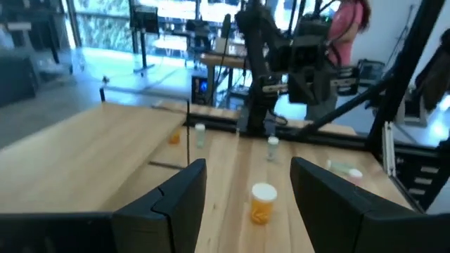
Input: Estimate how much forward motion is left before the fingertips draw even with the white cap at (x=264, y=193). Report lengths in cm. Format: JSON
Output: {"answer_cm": 24.5}
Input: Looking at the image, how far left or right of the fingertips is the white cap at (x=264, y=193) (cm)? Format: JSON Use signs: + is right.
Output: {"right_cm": 5.5}
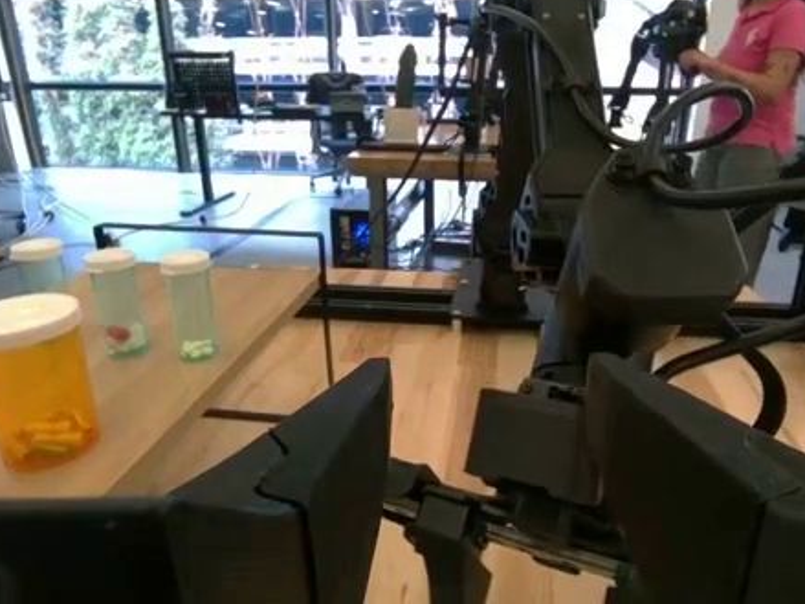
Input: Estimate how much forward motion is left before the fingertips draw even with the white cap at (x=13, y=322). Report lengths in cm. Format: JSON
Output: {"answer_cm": 12.1}
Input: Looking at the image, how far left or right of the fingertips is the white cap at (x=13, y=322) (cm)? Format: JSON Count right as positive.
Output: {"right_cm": -18.1}
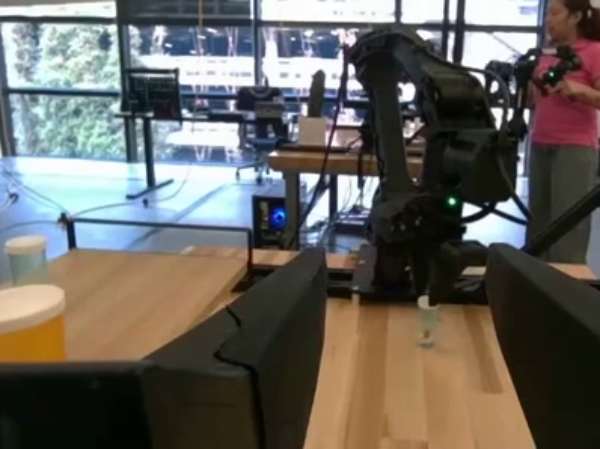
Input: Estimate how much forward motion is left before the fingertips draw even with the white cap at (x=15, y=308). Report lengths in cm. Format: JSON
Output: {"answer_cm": 12.0}
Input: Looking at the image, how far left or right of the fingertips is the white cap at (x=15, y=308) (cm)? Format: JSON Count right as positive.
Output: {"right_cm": -19.3}
